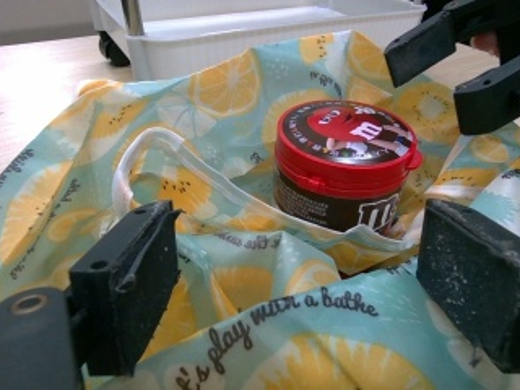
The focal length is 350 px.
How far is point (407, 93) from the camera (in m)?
0.22
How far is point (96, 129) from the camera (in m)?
0.14
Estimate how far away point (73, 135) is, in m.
0.14
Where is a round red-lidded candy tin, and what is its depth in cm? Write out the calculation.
Position in the image: (348, 155)
Opposite edges: (277, 142), (401, 184)
Apparent size = sqrt((401 - 277)^2 + (184 - 142)^2) = 131 px
Real size ≈ 5.8 cm
Distance = focal length * real size / apparent size = 350 * 5.8 / 131 = 15.5 cm
